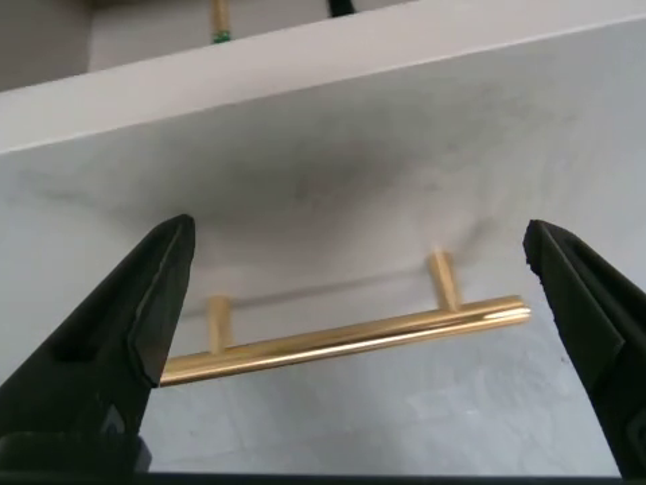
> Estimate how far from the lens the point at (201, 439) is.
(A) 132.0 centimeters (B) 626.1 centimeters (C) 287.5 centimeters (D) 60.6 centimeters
(D)
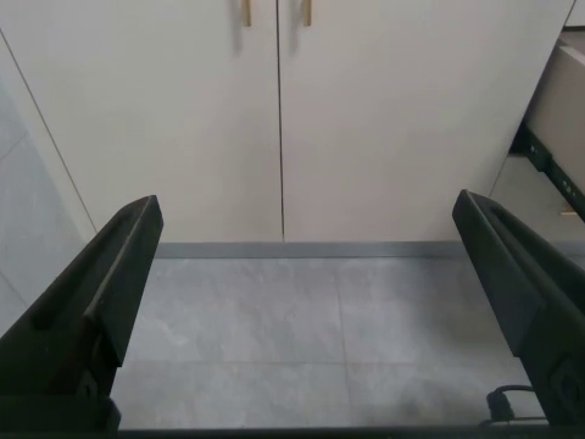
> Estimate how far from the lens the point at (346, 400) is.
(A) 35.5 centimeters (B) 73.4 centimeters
(B)
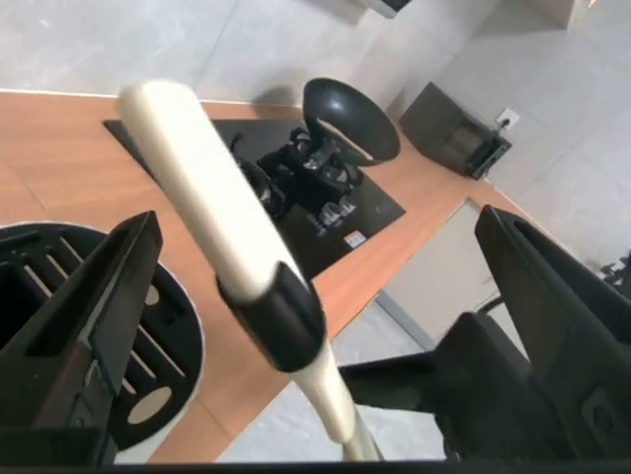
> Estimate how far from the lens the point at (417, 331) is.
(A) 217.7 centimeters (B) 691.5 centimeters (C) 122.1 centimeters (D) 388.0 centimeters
(A)
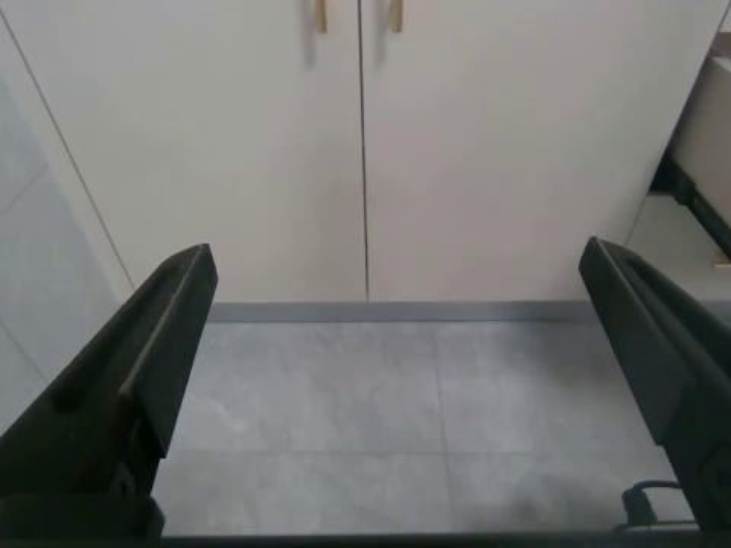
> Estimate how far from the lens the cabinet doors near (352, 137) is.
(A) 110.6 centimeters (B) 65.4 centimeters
(B)
